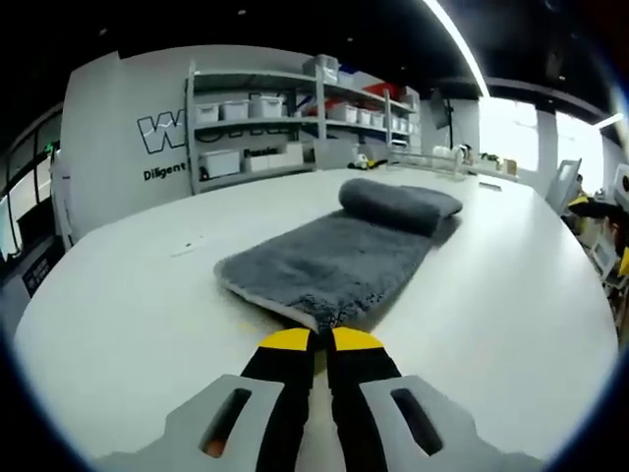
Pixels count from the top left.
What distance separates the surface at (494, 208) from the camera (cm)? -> 39.8 centimetres.
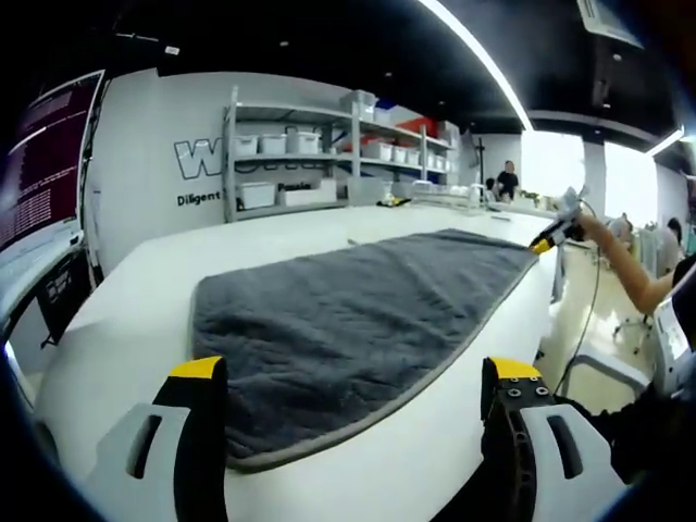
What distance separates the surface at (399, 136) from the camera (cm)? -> 342.5 centimetres.
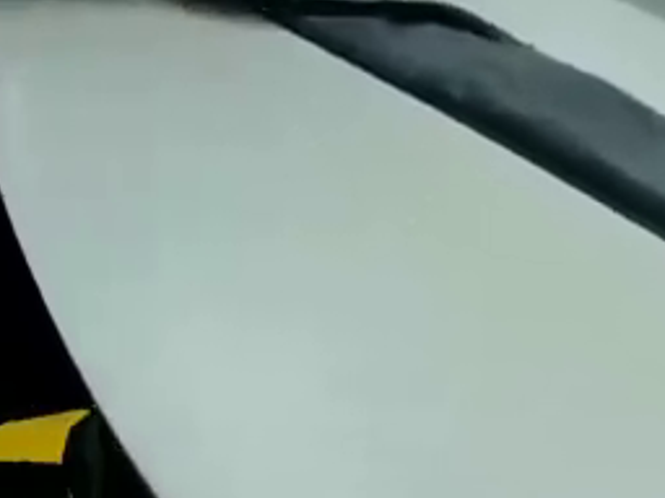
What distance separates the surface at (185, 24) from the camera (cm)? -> 43.1 centimetres.
